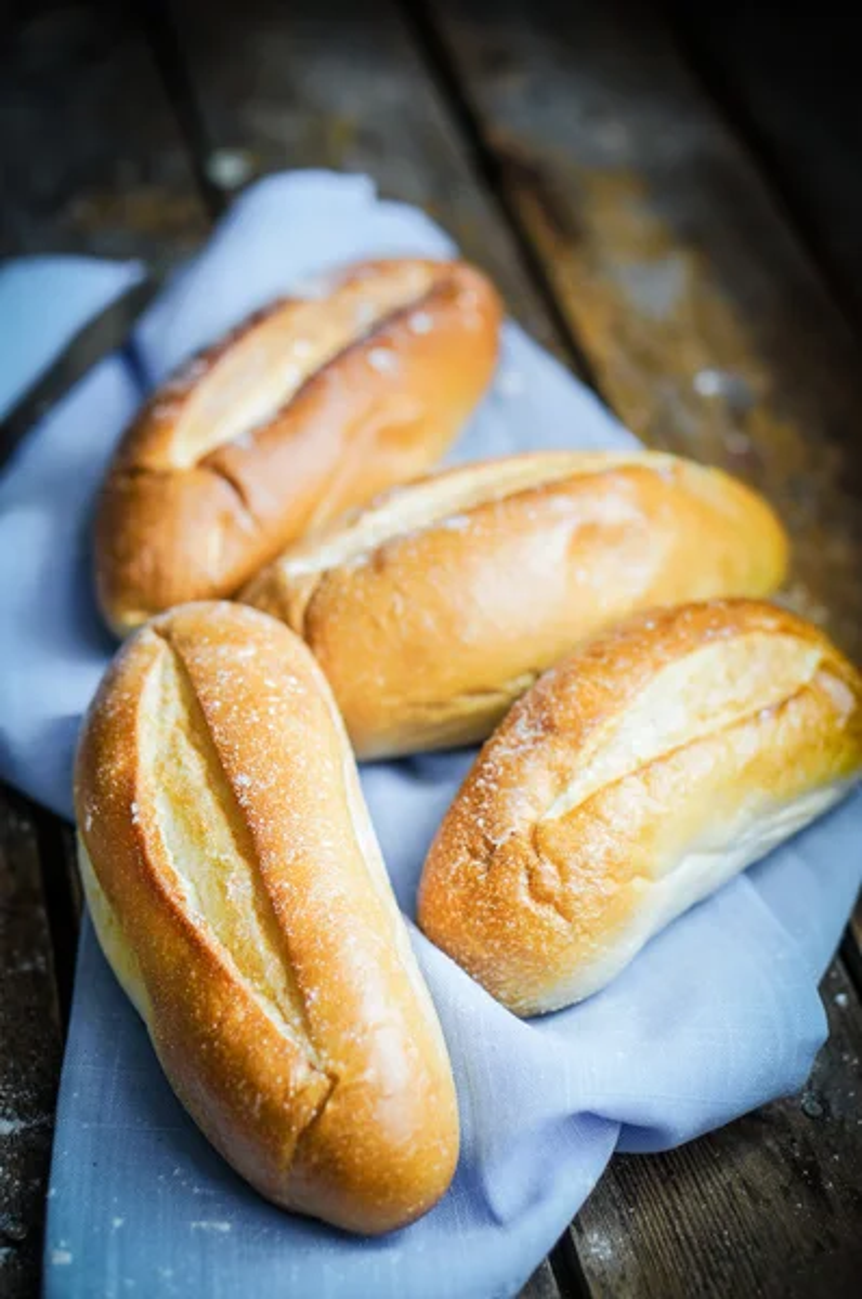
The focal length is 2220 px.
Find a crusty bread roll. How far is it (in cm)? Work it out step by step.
Pixel: (263, 921)
Endpoints: (154, 622), (371, 1228)
Apparent span = √((371 - 154)² + (1228 - 622)²) = 644 px
Physical span ≈ 14.0 cm
Depth = focal length · physical span / apparent span = 2220 · 14.0 / 644 = 48.3 cm
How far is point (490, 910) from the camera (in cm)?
50.1
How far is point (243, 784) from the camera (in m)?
0.499
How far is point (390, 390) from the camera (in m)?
0.615
